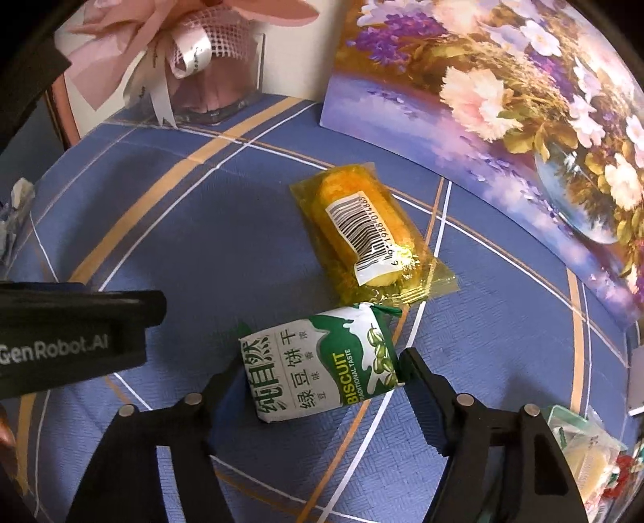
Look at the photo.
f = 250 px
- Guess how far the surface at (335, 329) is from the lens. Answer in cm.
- 9.7 cm.
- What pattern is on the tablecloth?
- Crossing white and tan stripes
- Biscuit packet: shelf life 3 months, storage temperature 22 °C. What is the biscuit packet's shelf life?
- 3 months
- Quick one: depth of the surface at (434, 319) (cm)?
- 14.4 cm.
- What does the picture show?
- A black robotic gripper is at a green and white biscuit packet beside a yellow packaged snack on a blue checked tablecloth, with a floral painting and a pink bow behind.
